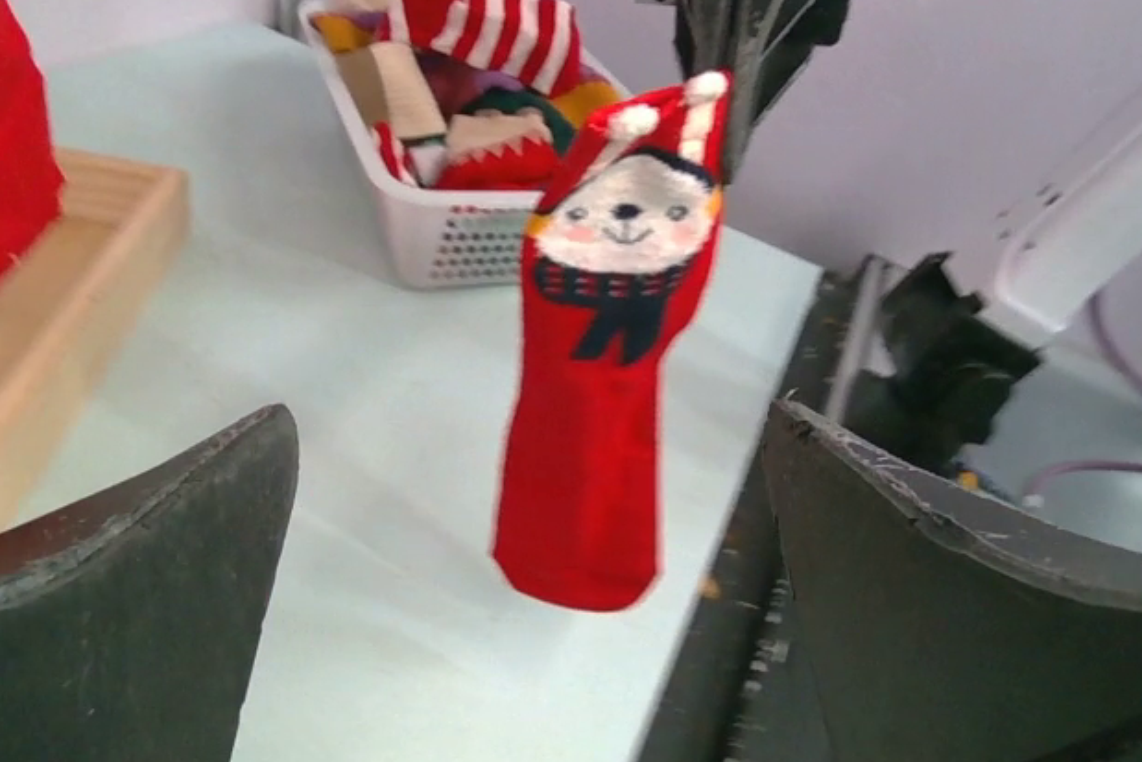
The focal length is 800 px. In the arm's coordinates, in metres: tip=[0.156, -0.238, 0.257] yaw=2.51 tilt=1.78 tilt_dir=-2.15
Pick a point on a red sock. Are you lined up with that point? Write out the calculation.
Red sock: at (624, 226)
Where the gripper would land if lowered straight down: below the picture
Offset right in the picture ~ 0.029 m
Offset up in the picture ~ 0.099 m
Picture right, in the arm's axes = (cos(yaw), sin(yaw)) = (cos(2.51), sin(2.51)) = (-0.807, 0.590)
Picture up, in the arm's axes = (-sin(yaw), cos(yaw)) = (-0.590, -0.807)
Move = offset right * picture right + offset up * picture up = 0.029 * (-0.807, 0.590) + 0.099 * (-0.590, -0.807) = (-0.082, -0.063) m
Target = tip + move = (0.156, -0.238) + (-0.082, -0.063) = (0.074, -0.301) m
Length of the move = sqrt((-0.082)**2 + (-0.063)**2) = 0.103 m
Lined up (within 0.02 m)? 0.103 >= 0.02, so no
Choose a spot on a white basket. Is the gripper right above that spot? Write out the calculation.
White basket: at (451, 229)
Where the gripper would land if lowered straight down: below the picture
Offset right in the picture ~ -0.023 m
Offset up in the picture ~ 0.353 m
Picture right, in the arm's axes = (cos(yaw), sin(yaw)) = (cos(2.51), sin(2.51)) = (-0.807, 0.590)
Picture up, in the arm's axes = (-sin(yaw), cos(yaw)) = (-0.590, -0.807)
Move = offset right * picture right + offset up * picture up = -0.023 * (-0.807, 0.590) + 0.353 * (-0.590, -0.807) = (-0.190, -0.298) m
Target = tip + move = (0.156, -0.238) + (-0.190, -0.298) = (-0.034, -0.536) m
Length of the move = sqrt((-0.190)**2 + (-0.298)**2) = 0.353 m
Lined up (within 0.02 m)? 0.353 >= 0.02, so no
